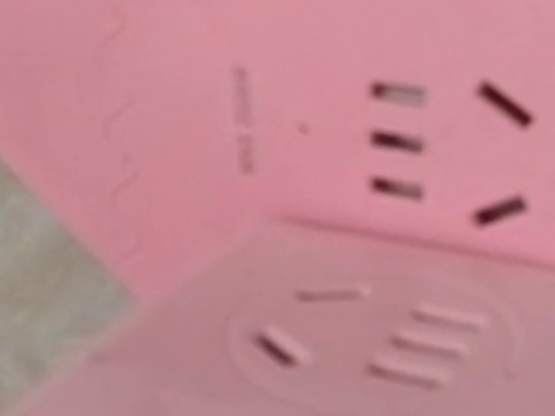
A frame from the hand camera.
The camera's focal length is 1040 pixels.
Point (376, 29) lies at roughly 12.6 cm from the camera.
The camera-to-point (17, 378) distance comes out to 37.9 cm.
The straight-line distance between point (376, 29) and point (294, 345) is 4.1 cm.
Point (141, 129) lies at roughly 15.4 cm from the camera.
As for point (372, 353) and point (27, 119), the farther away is point (27, 119).
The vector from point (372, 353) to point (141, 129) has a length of 6.2 cm.
